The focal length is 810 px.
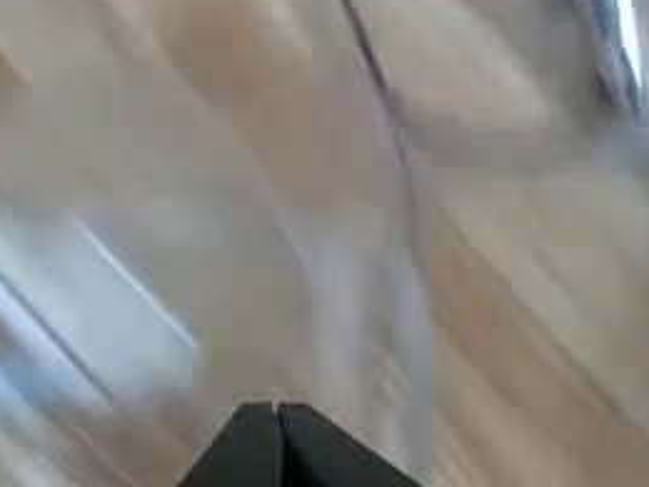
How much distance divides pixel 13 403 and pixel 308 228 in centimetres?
12.1

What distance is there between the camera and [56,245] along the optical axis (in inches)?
11.03

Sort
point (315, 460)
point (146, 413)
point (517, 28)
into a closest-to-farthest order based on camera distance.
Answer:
point (315, 460) → point (146, 413) → point (517, 28)

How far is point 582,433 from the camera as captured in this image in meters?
0.29

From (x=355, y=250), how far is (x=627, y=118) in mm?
110

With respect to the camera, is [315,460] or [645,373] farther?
[645,373]

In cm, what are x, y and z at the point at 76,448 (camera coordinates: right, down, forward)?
(-8.7, 7.1, 27.0)

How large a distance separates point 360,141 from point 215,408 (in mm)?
109

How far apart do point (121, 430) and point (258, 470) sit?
8.15 inches

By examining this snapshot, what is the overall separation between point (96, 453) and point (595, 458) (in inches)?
6.82

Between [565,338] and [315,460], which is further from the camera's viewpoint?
[565,338]

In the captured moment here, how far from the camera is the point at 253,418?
0.10 m

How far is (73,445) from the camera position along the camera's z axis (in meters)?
0.27

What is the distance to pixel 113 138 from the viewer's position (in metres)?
0.29

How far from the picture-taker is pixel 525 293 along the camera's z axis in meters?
0.30

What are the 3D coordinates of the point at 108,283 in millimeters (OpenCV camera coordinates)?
(-77, 14, 280)

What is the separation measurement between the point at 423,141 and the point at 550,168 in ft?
0.15

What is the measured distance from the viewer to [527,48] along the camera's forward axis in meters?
0.31

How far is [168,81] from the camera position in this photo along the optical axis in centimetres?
29.5

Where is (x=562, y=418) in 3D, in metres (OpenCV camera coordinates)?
(0.081, 0.061, 0.293)

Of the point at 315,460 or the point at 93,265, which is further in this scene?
the point at 93,265

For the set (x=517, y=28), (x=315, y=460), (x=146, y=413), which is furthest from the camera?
(x=517, y=28)

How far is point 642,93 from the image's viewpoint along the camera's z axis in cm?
31.6
